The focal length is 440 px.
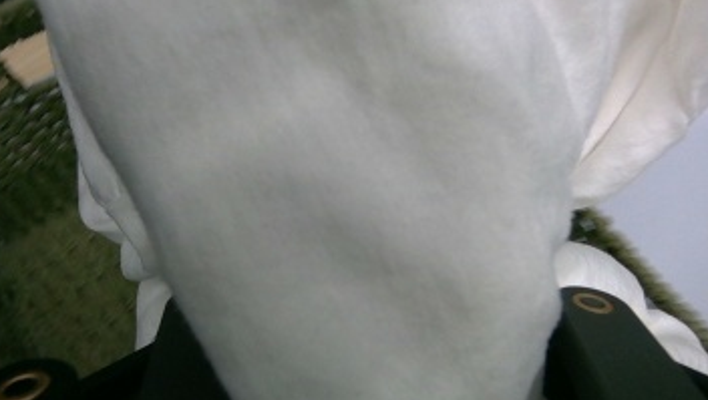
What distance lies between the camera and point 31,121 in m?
0.244

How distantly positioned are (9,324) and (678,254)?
17.31 inches

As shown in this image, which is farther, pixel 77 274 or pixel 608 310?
pixel 77 274

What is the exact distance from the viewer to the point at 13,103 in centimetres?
22.7

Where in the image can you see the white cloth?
(338, 191)

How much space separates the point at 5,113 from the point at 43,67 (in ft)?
0.119

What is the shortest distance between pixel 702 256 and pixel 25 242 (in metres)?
0.457

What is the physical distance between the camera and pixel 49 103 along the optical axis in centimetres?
24.2

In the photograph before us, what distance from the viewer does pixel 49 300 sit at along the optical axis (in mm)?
257

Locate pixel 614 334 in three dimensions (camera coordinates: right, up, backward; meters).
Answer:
(0.040, -0.021, -0.070)

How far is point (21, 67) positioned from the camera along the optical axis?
214mm

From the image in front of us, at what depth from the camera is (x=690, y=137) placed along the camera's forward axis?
34.6cm

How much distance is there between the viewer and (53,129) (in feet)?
0.852

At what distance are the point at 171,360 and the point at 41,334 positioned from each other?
0.255 m

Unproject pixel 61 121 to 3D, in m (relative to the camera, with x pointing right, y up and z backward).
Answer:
(-0.183, 0.049, -0.260)

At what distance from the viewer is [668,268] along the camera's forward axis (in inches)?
12.25

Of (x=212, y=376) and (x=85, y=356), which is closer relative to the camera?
(x=212, y=376)
